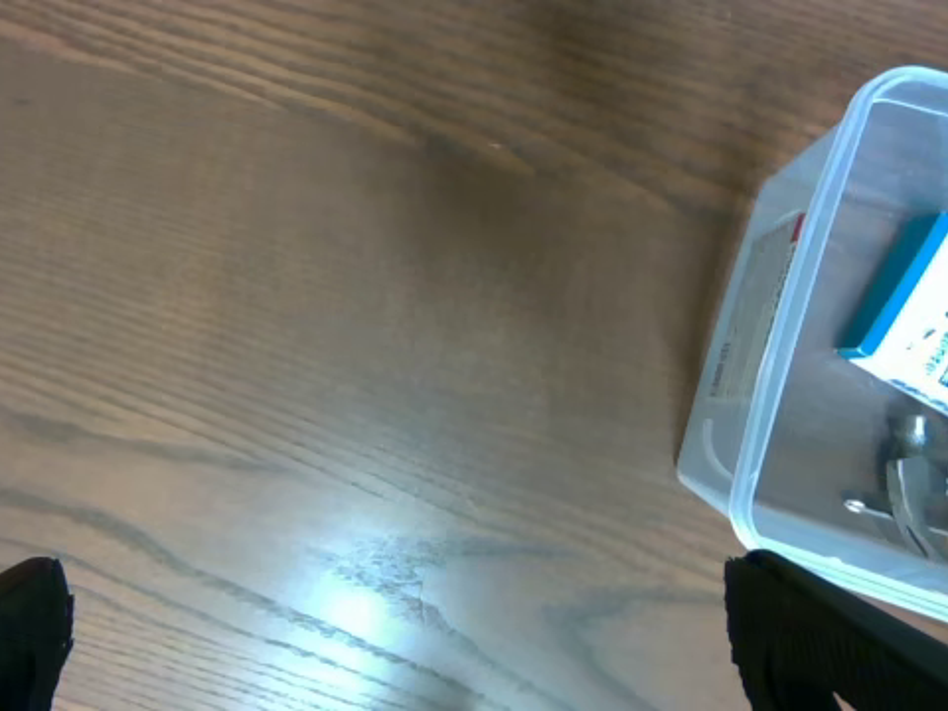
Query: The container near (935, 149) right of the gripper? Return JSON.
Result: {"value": true}
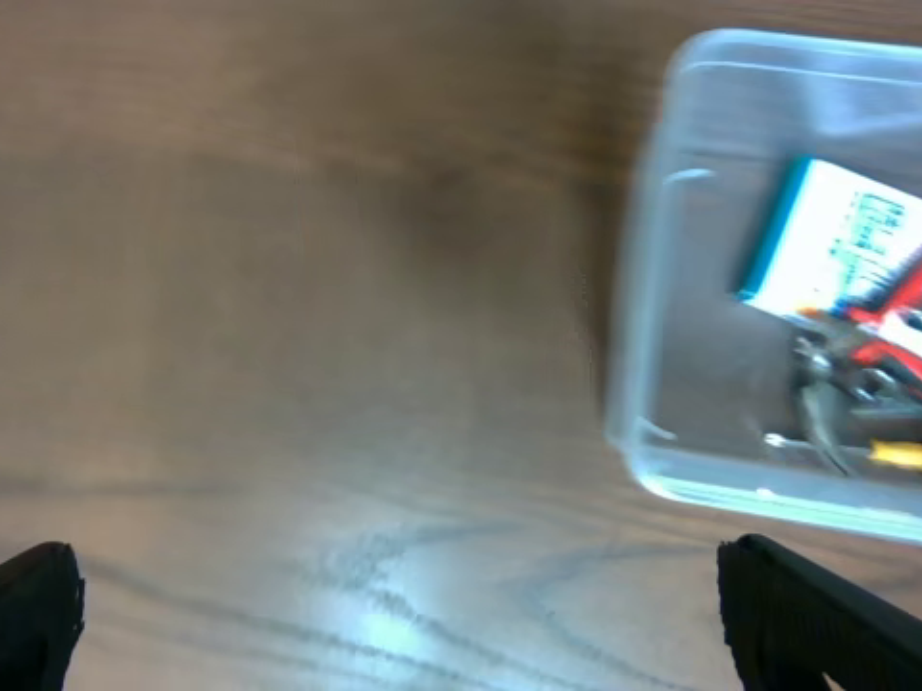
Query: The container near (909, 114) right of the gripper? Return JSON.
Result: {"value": true}
